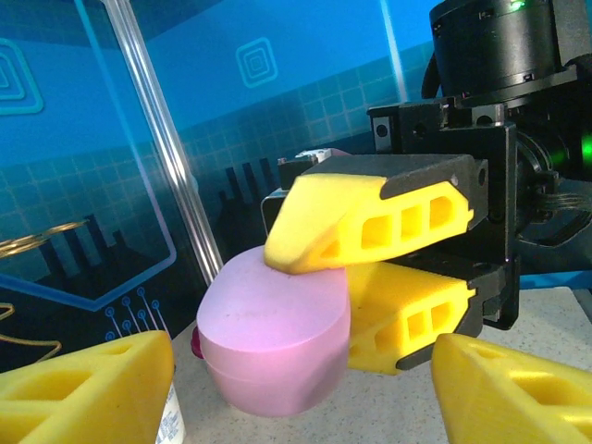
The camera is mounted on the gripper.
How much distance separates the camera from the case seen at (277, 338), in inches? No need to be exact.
approximately 3 inches
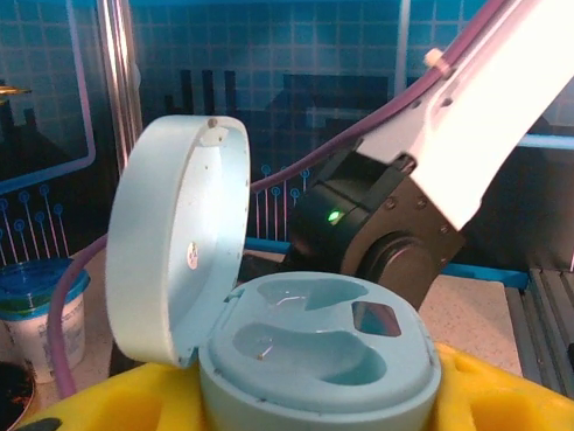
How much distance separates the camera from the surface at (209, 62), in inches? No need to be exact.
approximately 31 inches
